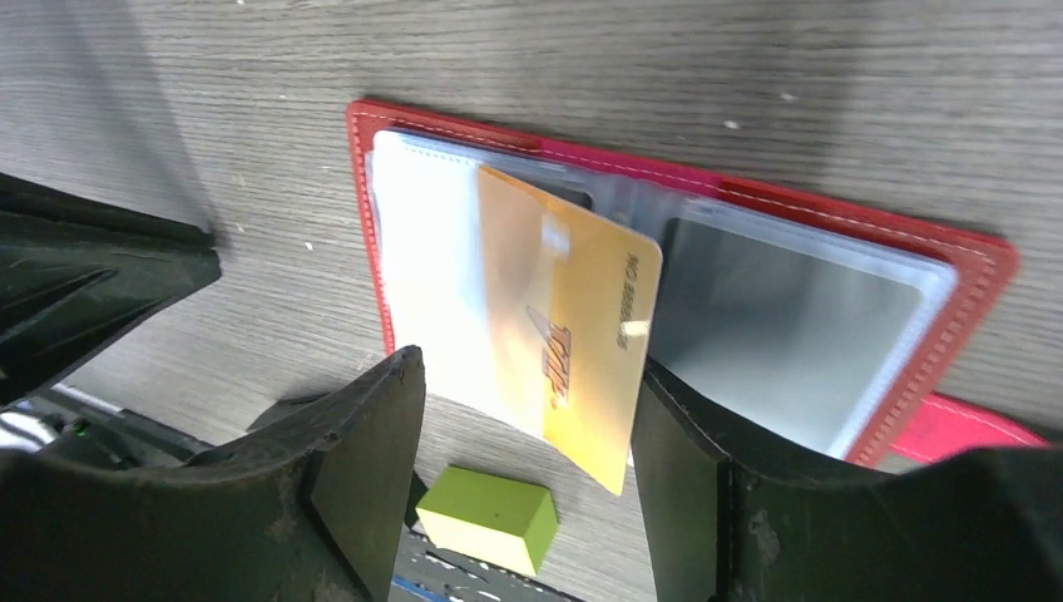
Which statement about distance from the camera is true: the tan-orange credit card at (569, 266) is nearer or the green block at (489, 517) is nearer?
The tan-orange credit card is nearer
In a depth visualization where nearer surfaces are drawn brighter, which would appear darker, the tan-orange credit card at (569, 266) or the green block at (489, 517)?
The green block
